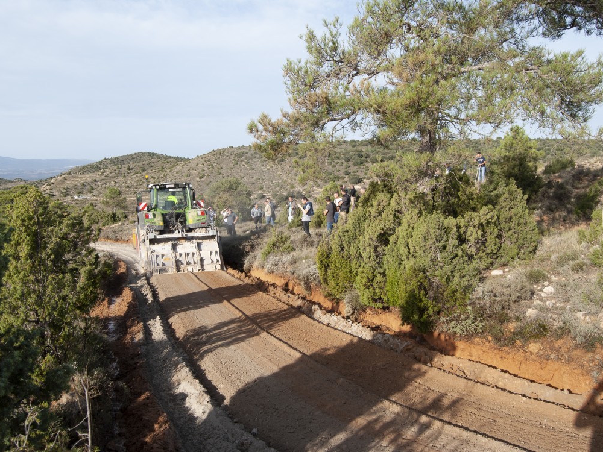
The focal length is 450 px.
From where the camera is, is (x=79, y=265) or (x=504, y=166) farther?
(x=504, y=166)

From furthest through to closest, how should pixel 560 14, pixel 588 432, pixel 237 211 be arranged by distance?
pixel 237 211
pixel 560 14
pixel 588 432

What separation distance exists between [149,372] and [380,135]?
6080 mm

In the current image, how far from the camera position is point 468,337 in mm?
7844

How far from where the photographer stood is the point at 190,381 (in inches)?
276

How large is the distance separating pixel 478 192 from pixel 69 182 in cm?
6579

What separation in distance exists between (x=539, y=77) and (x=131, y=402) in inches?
363

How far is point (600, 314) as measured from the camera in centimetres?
676

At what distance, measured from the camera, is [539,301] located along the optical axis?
25.3 ft

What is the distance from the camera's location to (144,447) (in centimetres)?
511

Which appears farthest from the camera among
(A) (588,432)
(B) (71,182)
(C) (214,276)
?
(B) (71,182)

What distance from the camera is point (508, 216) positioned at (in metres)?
9.68

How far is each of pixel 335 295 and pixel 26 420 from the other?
810 centimetres

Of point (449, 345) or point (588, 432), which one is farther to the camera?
point (449, 345)

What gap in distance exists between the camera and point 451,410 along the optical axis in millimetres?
5735

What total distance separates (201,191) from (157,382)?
38014 millimetres

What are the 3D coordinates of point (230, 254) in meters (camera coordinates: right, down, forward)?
(-2.89, 1.16, 18.27)

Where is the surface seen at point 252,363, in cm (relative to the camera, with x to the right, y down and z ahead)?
(-84, 233, 763)

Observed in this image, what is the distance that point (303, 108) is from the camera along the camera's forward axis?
10.4 m

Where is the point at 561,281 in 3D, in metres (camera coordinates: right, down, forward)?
(4.58, 0.97, 7.98)

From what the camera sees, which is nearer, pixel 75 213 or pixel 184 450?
pixel 184 450

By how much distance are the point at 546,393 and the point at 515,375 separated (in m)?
0.70

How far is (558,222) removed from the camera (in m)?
13.2
